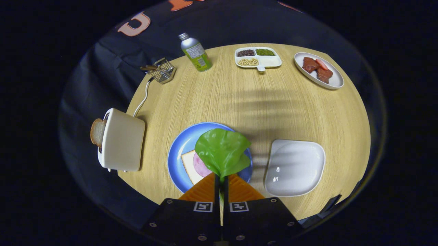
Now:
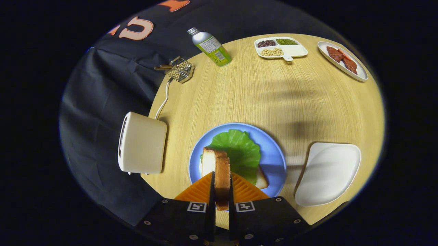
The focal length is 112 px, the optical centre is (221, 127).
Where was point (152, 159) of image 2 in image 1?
[132, 155]
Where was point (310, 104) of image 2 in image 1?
[274, 108]
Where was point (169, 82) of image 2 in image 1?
[149, 81]
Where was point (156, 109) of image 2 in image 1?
[135, 107]
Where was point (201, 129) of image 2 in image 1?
[178, 128]
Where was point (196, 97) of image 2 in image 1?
[175, 98]
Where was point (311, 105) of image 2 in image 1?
[275, 109]
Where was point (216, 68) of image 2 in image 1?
[196, 72]
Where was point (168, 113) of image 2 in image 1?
[146, 112]
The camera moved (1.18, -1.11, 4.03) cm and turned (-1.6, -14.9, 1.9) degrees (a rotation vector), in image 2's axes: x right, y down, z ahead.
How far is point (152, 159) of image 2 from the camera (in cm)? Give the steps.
In image 1: (132, 155)
Lens distortion: too large to triangulate
Depth by eye ≈ 31.7 cm
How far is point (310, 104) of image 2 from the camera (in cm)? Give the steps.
In image 1: (274, 108)
Lens distortion: too large to triangulate
Depth by eye ≈ 16.8 cm
